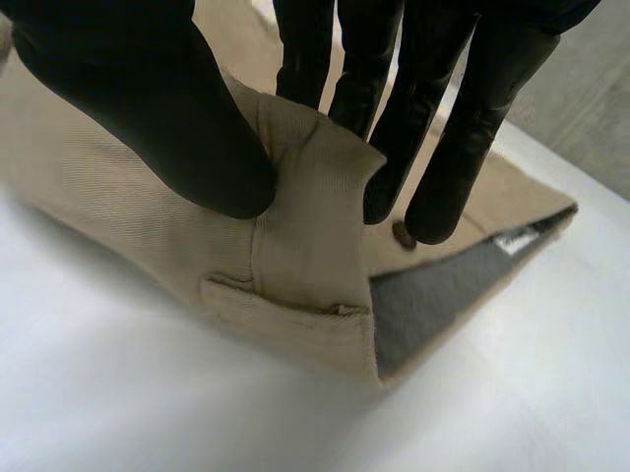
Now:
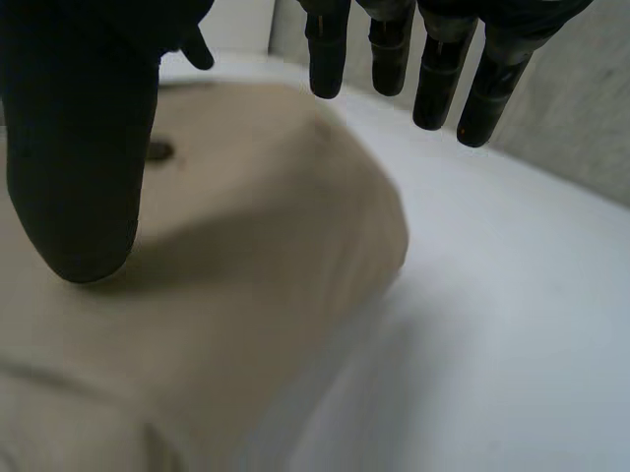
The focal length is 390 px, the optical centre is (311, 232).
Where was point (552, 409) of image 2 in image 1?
out of view
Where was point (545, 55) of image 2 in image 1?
out of view
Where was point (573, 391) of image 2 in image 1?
out of view
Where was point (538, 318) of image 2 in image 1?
out of view
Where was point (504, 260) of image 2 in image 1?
out of view
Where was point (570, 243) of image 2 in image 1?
out of view
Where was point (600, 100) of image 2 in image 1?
out of view
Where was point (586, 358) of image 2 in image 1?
out of view
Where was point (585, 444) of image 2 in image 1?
out of view
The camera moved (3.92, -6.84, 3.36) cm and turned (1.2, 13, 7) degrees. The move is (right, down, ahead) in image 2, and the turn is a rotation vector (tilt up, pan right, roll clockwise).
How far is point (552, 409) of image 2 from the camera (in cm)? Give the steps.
In image 1: out of view, so can't triangulate
Estimated depth ≈ 29.3 cm
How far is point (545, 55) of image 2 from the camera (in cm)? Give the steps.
In image 1: out of view, so can't triangulate
Estimated depth ≈ 54.4 cm
